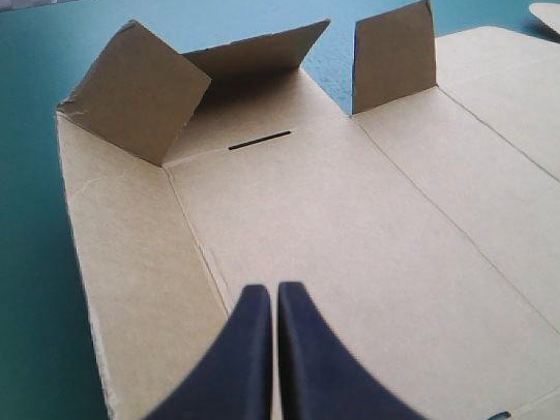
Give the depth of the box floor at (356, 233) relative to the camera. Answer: 14.8 inches
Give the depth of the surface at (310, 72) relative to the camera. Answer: 21.2 inches
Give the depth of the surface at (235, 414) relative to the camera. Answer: 2.7 inches
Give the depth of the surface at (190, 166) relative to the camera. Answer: 17.0 inches
